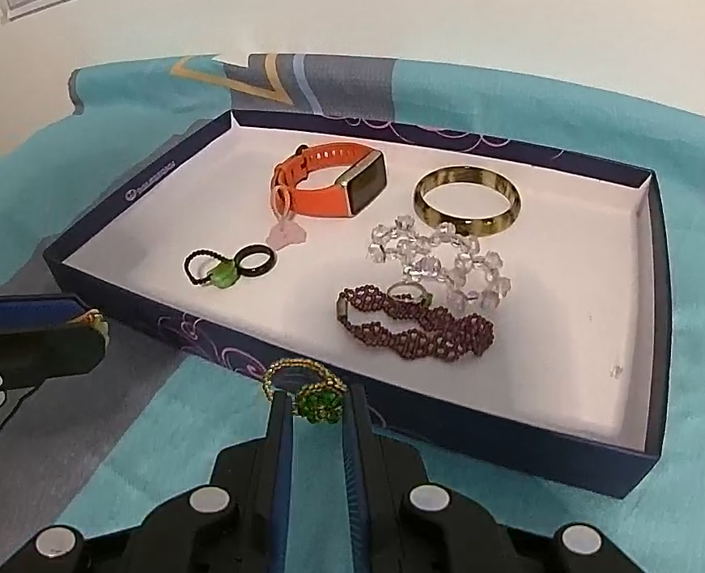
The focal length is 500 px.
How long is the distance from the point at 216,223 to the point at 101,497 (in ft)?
0.57

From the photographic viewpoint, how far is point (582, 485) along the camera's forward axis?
0.15 metres

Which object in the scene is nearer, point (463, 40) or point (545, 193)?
point (545, 193)

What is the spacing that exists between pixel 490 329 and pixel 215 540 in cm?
15.6

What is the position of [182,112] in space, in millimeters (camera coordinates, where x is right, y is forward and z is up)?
(-171, 461, 178)

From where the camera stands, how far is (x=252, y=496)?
0.272 ft

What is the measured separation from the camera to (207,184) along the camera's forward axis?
12.67 inches

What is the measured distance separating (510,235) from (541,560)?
20.6cm

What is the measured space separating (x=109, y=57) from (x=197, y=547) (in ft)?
1.99

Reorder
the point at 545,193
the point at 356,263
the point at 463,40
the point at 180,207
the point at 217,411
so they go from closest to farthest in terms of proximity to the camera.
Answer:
the point at 217,411 < the point at 356,263 < the point at 545,193 < the point at 180,207 < the point at 463,40

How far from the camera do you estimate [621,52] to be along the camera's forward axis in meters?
0.28

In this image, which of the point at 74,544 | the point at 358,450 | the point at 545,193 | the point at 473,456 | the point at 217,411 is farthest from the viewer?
the point at 545,193

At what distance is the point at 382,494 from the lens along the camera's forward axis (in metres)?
0.08

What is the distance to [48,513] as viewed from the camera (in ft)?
0.51

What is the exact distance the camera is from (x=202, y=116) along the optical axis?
0.45 m

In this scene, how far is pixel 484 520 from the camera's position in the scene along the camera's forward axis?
74 mm

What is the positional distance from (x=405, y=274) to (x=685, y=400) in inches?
5.67

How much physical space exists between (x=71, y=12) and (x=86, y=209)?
363mm

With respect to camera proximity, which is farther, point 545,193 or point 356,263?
point 545,193

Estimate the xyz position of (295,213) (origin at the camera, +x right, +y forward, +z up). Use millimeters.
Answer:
(-33, 284, 42)

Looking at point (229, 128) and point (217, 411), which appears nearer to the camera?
point (217, 411)

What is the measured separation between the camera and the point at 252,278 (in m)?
0.25

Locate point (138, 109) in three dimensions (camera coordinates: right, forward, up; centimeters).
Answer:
(-23.5, 48.8, 19.7)
